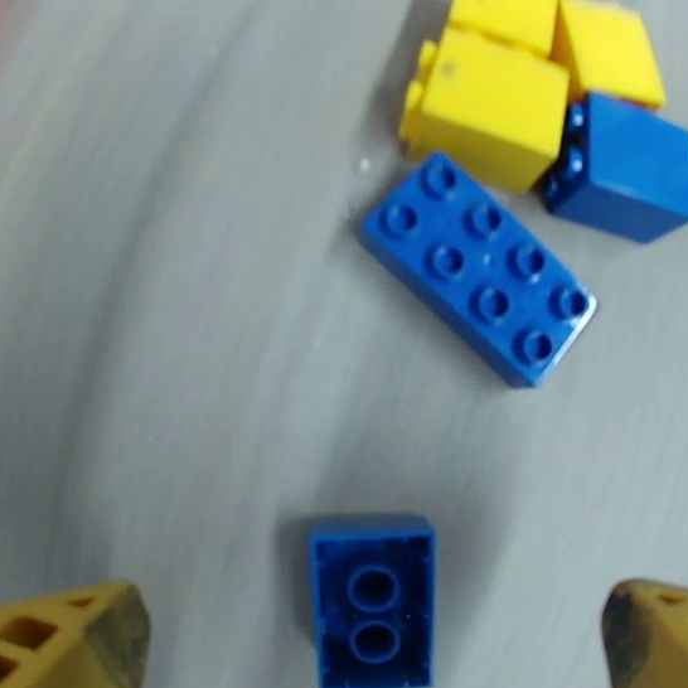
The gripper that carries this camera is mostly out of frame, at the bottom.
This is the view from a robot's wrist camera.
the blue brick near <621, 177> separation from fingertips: 127 mm
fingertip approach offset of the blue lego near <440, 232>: 78 mm
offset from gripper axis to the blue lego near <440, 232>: 18 mm to the right; 54 mm up
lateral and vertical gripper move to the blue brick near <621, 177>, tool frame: 69 mm to the right; 74 mm up
